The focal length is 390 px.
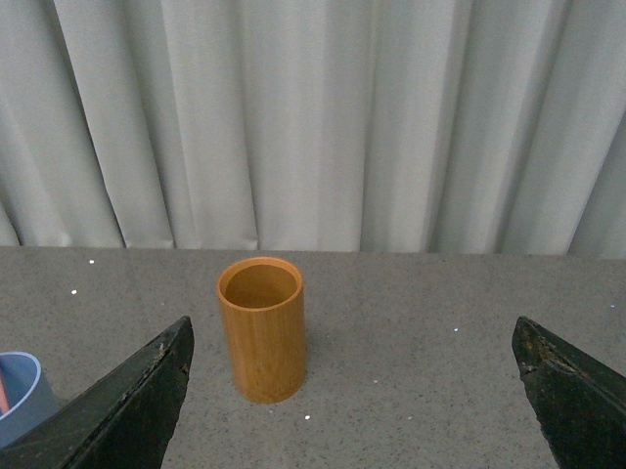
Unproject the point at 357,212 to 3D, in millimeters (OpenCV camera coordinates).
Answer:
(70, -43, 623)

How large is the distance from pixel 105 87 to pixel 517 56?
0.544 m

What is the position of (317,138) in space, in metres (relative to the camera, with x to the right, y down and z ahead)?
(0.006, -0.142, 0.547)

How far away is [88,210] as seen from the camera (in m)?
0.618

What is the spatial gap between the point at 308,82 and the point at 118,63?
0.809 ft

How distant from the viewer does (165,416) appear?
0.278ft

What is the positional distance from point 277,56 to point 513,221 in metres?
0.468

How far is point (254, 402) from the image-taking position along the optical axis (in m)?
0.403

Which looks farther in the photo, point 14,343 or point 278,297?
point 14,343

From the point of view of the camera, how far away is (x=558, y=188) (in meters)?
0.601

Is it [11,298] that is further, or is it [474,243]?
[474,243]

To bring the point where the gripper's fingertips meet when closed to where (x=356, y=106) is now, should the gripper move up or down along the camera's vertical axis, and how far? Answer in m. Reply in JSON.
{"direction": "up", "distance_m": 0.205}

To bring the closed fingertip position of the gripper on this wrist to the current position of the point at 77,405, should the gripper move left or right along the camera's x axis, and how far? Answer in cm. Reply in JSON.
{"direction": "left", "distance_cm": 4.9}

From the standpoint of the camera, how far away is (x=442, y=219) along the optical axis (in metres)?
0.671

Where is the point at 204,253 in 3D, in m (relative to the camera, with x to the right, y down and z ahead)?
(-0.178, 0.023, 0.638)

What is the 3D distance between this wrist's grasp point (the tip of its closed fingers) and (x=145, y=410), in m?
0.049

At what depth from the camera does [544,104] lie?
562mm

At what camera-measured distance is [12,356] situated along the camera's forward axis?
0.328 meters

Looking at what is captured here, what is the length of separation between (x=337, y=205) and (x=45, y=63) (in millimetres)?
439

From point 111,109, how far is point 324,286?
37.9 centimetres

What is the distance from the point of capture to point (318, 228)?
0.625m

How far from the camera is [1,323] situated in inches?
19.84

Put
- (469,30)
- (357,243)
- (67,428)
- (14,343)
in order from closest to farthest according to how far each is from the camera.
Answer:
(67,428)
(14,343)
(469,30)
(357,243)

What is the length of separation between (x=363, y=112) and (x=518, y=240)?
14.41 inches

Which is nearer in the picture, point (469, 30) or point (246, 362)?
point (246, 362)

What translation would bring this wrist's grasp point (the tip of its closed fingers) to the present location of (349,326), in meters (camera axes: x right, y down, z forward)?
(0.039, 0.089, 0.397)

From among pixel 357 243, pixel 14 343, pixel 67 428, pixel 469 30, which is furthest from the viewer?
pixel 357 243
